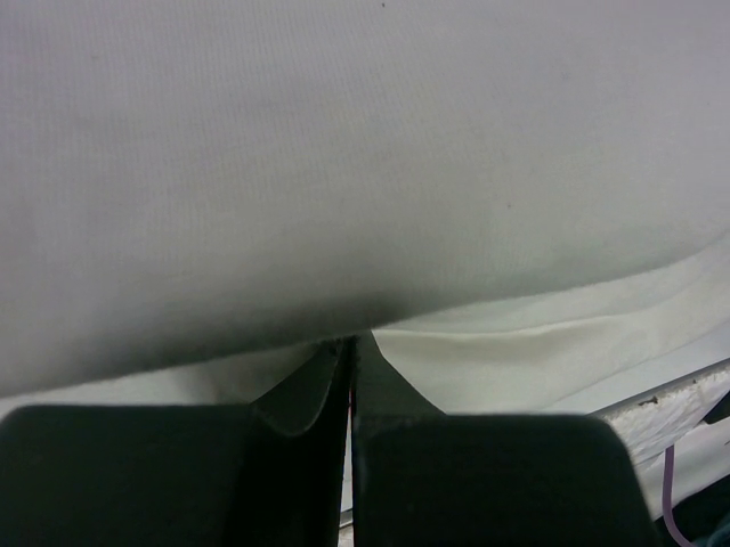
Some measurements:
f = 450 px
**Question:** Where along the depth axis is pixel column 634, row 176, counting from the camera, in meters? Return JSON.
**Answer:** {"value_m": 0.156}

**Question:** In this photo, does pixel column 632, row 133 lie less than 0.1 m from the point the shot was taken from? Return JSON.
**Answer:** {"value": false}

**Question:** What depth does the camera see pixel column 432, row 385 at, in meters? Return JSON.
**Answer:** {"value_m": 0.182}

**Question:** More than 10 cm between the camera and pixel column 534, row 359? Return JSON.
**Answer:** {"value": true}

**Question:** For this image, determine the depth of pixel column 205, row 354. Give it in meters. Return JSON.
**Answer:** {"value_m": 0.135}

